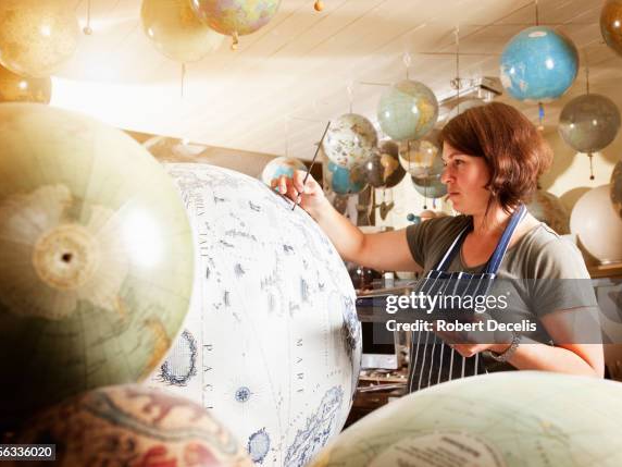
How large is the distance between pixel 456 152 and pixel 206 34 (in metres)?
1.56

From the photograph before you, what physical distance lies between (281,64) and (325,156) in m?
0.71

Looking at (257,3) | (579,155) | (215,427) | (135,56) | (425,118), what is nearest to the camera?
(215,427)

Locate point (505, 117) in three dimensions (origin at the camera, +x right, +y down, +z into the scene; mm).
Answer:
(447, -268, 1463)

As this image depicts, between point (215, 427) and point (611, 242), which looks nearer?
point (215, 427)

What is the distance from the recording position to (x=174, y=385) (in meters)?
0.76

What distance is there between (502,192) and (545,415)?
1.00 meters

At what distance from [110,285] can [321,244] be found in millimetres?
504

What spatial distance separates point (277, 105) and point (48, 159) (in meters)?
4.88

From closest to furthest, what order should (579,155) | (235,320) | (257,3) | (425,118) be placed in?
(235,320), (257,3), (425,118), (579,155)

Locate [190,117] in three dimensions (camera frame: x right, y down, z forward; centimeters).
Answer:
(-105, -102, 558)

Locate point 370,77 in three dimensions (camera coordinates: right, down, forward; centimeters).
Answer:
(43, -113, 464)

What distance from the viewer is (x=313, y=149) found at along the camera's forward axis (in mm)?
6668

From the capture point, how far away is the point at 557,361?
1078 millimetres

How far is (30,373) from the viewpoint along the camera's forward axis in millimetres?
484

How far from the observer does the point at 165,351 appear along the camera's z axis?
1.88ft

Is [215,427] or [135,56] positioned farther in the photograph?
[135,56]

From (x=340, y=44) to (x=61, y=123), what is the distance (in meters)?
3.71

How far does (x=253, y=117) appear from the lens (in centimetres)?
561

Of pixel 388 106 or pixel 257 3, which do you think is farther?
pixel 388 106

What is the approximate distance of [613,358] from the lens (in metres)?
4.47

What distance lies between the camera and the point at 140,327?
1.75ft

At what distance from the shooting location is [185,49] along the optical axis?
268 centimetres
